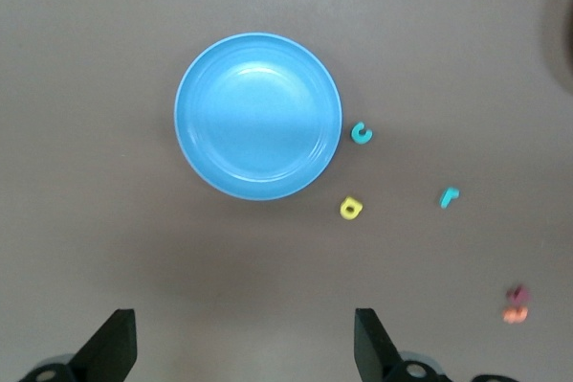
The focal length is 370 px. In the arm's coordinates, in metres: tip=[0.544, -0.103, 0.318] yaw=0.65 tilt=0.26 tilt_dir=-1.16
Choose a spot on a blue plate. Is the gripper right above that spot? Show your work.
Blue plate: pixel (256, 114)
Spot straight below the gripper: (277, 140)
Offset right in the image ≈ -0.025 m
Offset up in the image ≈ 0.033 m
Image right, in the arm's axes = (cos(yaw), sin(yaw)) = (cos(0.65), sin(0.65)) = (0.796, 0.605)
Image up, in the arm's axes = (-sin(yaw), cos(yaw)) = (-0.605, 0.796)
Move = offset right * image right + offset up * image up = -0.025 * (0.796, 0.605) + 0.033 * (-0.605, 0.796) = (-0.040, 0.011) m
Goal = tip + move = (0.544, -0.103) + (-0.040, 0.011) = (0.504, -0.092) m
Distance to move = sqrt((-0.040)^2 + 0.011^2) = 0.041 m
Lined up (within 0.02 m)? 0.041 >= 0.02, so no
